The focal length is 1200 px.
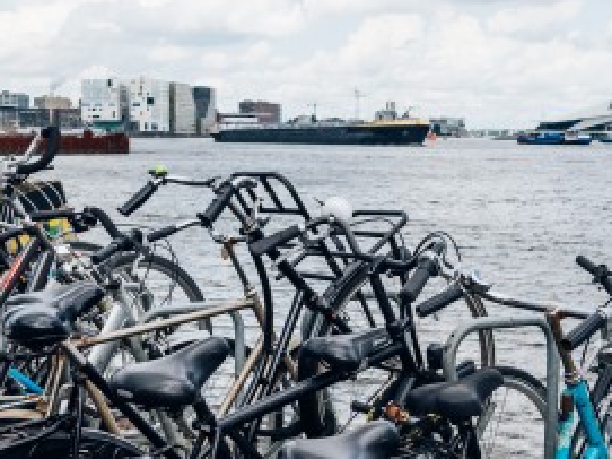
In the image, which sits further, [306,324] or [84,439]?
[306,324]

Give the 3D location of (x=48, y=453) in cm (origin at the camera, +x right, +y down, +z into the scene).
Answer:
(-70, 61, 324)

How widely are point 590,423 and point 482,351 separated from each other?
281 cm

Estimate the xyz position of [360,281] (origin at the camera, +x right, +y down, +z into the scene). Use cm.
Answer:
(21, 20, 464)

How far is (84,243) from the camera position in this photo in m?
7.07

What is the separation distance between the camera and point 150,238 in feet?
18.5

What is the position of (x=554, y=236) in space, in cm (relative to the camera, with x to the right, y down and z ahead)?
(668, 19, 3247)

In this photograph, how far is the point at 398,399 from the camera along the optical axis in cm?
356

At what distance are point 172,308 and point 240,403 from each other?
0.46m

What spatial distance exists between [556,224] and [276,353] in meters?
33.4

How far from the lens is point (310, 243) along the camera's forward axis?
499 cm

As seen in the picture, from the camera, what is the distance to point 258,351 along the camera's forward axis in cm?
441

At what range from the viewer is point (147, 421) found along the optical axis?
355cm

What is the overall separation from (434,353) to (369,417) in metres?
0.57

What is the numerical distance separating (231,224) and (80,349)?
3086 centimetres

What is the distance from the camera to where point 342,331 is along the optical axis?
4.83m

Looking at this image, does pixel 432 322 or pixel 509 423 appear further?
pixel 432 322

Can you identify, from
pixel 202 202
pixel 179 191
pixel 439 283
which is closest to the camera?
pixel 439 283

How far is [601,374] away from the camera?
3412 mm

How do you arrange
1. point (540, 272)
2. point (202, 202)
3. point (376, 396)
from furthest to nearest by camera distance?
1. point (202, 202)
2. point (540, 272)
3. point (376, 396)

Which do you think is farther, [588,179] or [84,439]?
[588,179]

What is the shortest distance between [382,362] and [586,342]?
2.08ft

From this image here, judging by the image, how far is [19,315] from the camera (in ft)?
10.7
